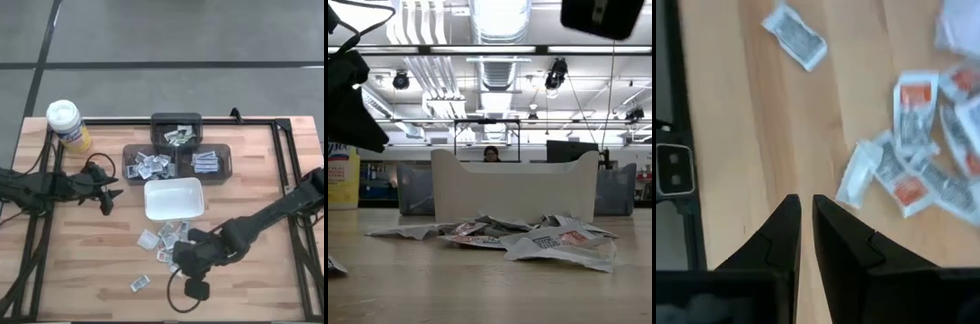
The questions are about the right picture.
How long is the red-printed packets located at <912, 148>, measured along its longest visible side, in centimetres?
I'd guess 6.8 centimetres.
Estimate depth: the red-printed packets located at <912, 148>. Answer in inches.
8.8 inches.
